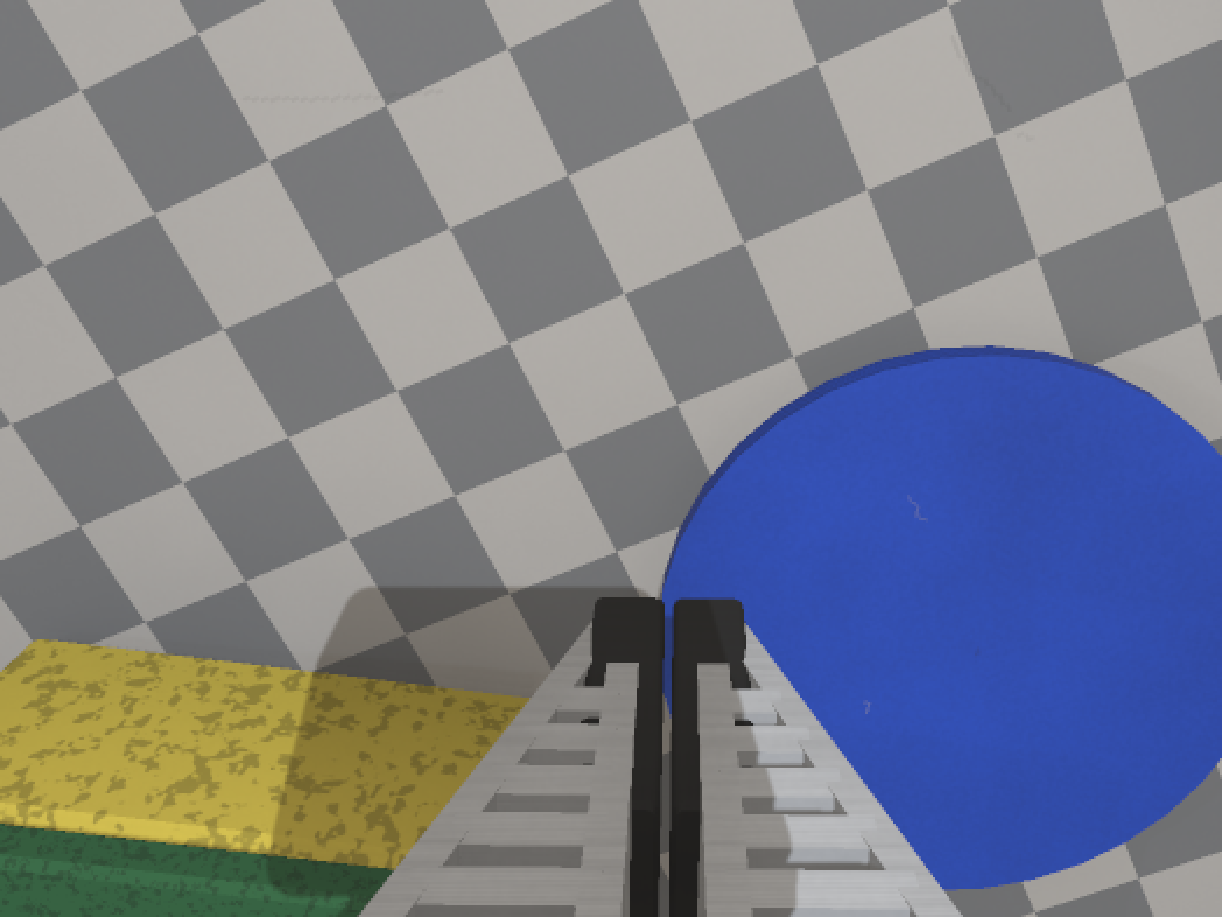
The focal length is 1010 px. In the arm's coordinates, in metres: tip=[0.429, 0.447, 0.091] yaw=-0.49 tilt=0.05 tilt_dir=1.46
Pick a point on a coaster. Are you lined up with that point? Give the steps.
Coaster: pixel (994, 598)
Going straight down, the gripper lands at: (675, 506)
Offset right in the image ≈ 0.045 m
Offset up in the image ≈ -0.011 m
Image right, in the arm's axes = (cos(yaw), sin(yaw)) = (cos(-0.49), sin(-0.49)) = (0.882, -0.471)
Image up, in the arm's axes = (-sin(yaw), cos(yaw)) = (0.471, 0.882)
Move = offset right × image right + offset up × image up = 0.045 × (0.882, -0.471) + (-0.011) × (0.471, 0.882) = (0.035, -0.031) m
New position = tip + move = (0.429, 0.447) + (0.035, -0.031) = (0.464, 0.416) m
Distance to move = √(0.035² + (-0.031)²) = 0.047 m
Lined up (within 0.02 m)? 0.047 ≥ 0.02, so no
